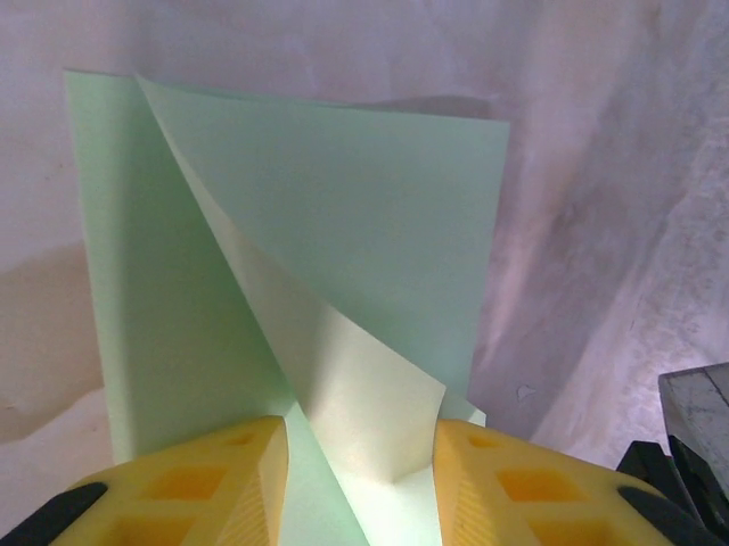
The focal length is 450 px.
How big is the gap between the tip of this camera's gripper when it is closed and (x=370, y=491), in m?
0.026

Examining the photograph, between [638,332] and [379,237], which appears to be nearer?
[379,237]

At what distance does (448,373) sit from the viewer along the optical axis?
0.135 meters

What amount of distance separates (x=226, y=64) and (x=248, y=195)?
0.83 inches

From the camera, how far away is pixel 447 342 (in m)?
0.130

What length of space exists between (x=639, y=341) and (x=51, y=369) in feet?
0.964

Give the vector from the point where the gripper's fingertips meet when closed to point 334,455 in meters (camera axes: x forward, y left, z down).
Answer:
(0.009, 0.006, 0.007)

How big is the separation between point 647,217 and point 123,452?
0.242 metres

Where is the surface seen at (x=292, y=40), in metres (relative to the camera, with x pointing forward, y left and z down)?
(0.078, 0.011, -0.041)

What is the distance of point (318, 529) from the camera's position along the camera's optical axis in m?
0.113

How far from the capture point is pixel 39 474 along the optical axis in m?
0.069

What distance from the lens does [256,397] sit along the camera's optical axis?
0.091 metres

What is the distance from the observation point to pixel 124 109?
64 mm

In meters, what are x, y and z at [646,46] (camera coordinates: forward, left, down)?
(0.172, -0.112, -0.089)

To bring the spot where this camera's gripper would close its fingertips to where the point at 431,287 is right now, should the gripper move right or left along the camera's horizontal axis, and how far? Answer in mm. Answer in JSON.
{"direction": "right", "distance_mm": 19}

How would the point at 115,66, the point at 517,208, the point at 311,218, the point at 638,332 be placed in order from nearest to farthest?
the point at 115,66 < the point at 311,218 < the point at 517,208 < the point at 638,332

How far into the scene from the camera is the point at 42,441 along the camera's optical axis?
2.68 inches

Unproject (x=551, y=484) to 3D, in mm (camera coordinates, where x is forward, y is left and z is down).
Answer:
(71, -31, 33)

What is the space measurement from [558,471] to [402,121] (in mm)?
74

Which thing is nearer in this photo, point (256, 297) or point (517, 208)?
point (256, 297)

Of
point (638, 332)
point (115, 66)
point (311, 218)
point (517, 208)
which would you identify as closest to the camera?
point (115, 66)

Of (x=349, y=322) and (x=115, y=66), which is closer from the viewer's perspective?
(x=115, y=66)

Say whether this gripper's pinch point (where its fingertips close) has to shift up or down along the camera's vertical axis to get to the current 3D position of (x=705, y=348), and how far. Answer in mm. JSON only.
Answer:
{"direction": "down", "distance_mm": 33}

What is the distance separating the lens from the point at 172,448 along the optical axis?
0.076 meters

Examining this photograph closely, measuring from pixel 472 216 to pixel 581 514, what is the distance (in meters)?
0.079

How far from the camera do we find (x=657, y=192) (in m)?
0.222

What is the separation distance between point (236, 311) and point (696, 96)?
25.8 centimetres
